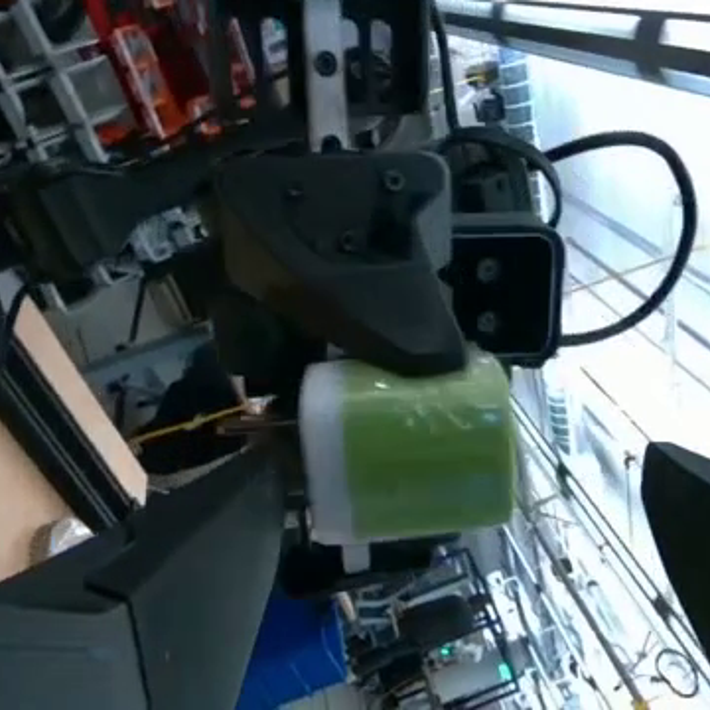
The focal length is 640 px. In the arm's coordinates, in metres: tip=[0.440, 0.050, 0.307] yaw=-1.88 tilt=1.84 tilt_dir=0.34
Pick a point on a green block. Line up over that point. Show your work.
Green block: at (409, 438)
Going straight down, the gripper lands at: (338, 523)
Offset right in the image ≈ -0.006 m (measured parallel to the ground, though from here the point appears right of the landing spot)
Offset up in the image ≈ -0.014 m (measured parallel to the ground, though from here the point appears above the landing spot)
Image right, in the arm's axes = (cos(yaw), sin(yaw)) = (cos(-1.88), sin(-1.88)) = (-0.304, -0.953)
Image up, in the arm's axes = (-sin(yaw), cos(yaw)) = (0.953, -0.304)
Move = offset right × image right + offset up × image up = -0.006 × (-0.304, -0.953) + (-0.014) × (0.953, -0.304) = (-0.012, 0.010) m
New position = tip + move = (0.440, 0.050) + (-0.012, 0.010) = (0.428, 0.060) m
Length of the move = √((-0.012)² + 0.010²) = 0.016 m
Lined up already (within 0.02 m)? 0.016 < 0.02, so yes
